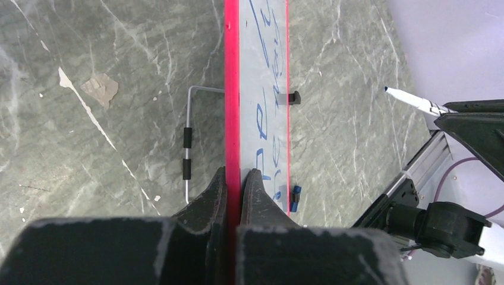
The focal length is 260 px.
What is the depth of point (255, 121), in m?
0.144
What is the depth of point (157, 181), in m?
0.313
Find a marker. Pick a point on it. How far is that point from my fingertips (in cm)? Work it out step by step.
Where the fingertips would meet: at (240, 174), depth ~ 14.9 cm
Marker: at (421, 103), depth ~ 21.1 cm
Ahead = object depth - fingertip depth = 21.1 - 14.9 = 6.2 cm
Right of the fingertips ~ 14.7 cm
Down from the fingertips ~ -5.1 cm
Total distance = sqrt(ahead**2 + right**2 + down**2) = sqrt(6.2**2 + 14.7**2 + (-5.1)**2) = 16.7 cm
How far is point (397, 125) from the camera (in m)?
0.556
